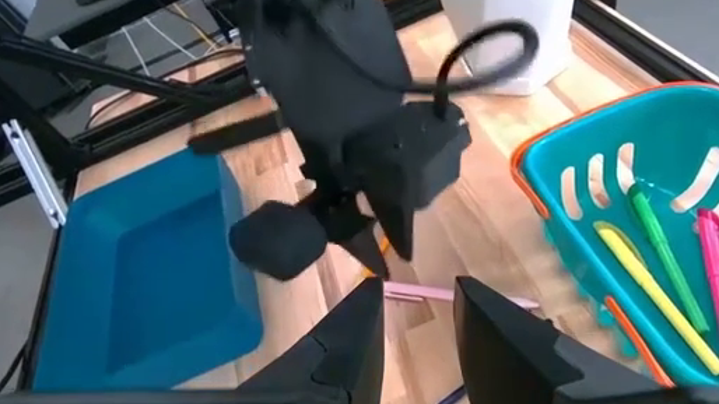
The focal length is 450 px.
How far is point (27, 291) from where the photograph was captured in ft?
6.291

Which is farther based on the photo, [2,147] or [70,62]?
[2,147]

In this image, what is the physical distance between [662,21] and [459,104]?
6.138 ft

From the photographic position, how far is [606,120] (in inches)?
13.96

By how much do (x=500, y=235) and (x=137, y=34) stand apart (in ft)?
10.401

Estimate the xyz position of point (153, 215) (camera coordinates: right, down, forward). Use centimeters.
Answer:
(-25.8, 1.8, 58.0)

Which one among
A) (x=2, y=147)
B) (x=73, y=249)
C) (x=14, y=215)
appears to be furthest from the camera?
(x=2, y=147)

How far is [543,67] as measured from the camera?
1.642 ft

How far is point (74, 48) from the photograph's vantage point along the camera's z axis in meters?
1.003

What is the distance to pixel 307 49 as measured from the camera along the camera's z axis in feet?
0.685

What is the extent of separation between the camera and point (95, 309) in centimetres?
48.8

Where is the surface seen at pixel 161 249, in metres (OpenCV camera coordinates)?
(-0.234, 0.057, 0.547)

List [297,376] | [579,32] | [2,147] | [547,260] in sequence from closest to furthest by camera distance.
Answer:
1. [297,376]
2. [547,260]
3. [579,32]
4. [2,147]

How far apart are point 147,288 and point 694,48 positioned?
2.077m

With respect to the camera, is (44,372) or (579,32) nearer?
(44,372)

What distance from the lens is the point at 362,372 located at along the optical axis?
0.208 ft

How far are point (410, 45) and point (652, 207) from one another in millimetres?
406

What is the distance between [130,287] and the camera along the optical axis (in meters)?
0.523

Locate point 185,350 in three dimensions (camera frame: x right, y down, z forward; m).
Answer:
(-0.143, 0.122, 0.375)

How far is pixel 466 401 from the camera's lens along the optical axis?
1.100 feet

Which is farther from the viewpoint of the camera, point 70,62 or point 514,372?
point 70,62

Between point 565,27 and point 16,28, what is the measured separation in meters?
3.196

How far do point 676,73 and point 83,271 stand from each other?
662 millimetres
